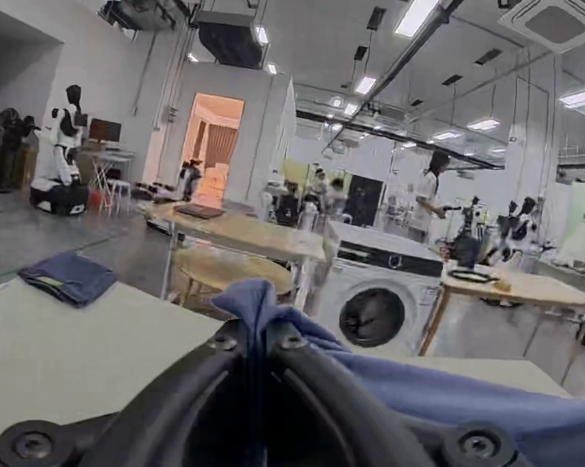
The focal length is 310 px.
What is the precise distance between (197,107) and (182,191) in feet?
11.670

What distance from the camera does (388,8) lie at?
17.972ft

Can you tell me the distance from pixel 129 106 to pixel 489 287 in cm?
639.2

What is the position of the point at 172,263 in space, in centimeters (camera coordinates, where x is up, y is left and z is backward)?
(-20.0, 73.1, -180.1)

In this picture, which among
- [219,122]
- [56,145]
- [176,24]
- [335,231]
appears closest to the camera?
[335,231]

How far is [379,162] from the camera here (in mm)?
8475

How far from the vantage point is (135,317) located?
827 millimetres

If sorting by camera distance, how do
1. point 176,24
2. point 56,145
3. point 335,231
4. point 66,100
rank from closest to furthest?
point 335,231, point 56,145, point 66,100, point 176,24

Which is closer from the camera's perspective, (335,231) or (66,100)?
(335,231)

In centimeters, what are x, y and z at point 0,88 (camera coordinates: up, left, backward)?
(225.4, 485.0, -309.7)

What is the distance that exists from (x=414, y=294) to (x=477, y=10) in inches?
257.00

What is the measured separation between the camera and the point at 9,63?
3024 millimetres

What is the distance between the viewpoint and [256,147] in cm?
618.8

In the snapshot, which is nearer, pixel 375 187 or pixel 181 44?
pixel 181 44

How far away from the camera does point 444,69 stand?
7557mm

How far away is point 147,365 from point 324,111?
938.0 centimetres

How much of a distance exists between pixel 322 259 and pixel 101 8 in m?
6.184

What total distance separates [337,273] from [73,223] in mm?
2977

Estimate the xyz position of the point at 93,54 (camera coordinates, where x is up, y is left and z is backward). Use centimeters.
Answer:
(297.4, 334.7, -382.5)

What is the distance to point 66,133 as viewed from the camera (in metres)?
2.745

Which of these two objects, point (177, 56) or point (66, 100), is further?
point (177, 56)

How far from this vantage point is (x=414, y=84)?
853.8 centimetres

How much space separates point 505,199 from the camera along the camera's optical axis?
5.820 m
